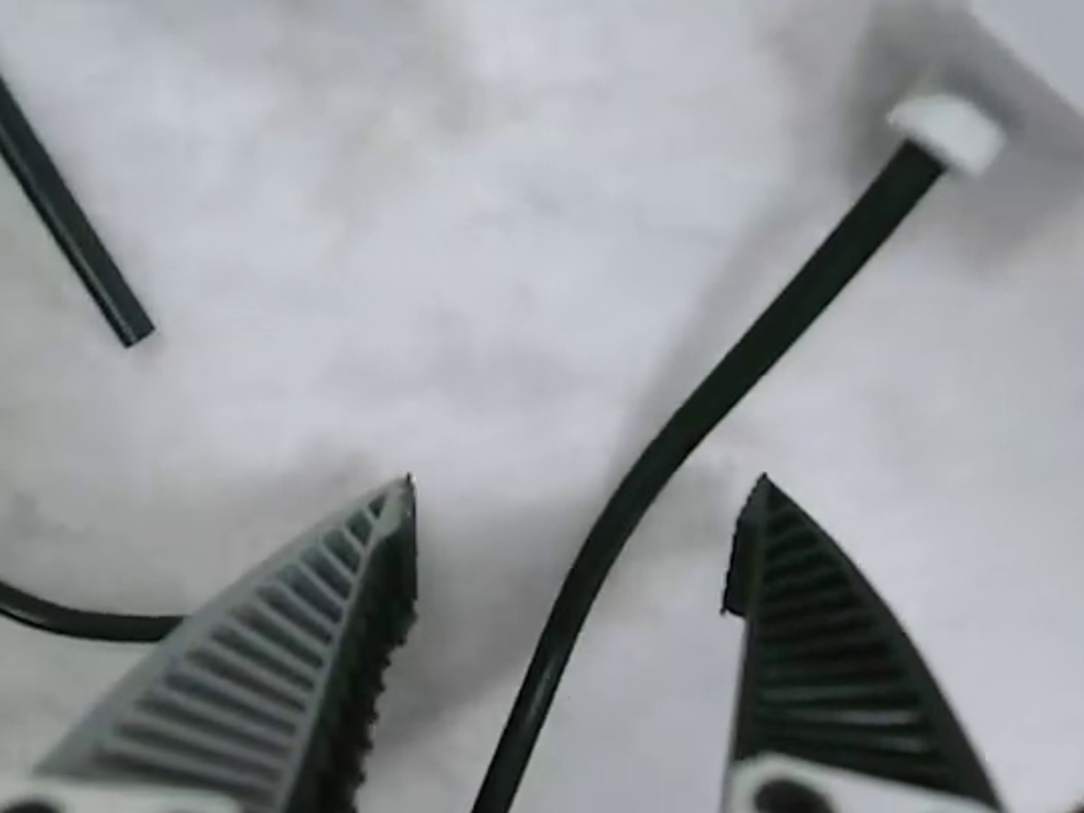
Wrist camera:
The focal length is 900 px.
> So how long's the white collar in cm?
1.2 cm
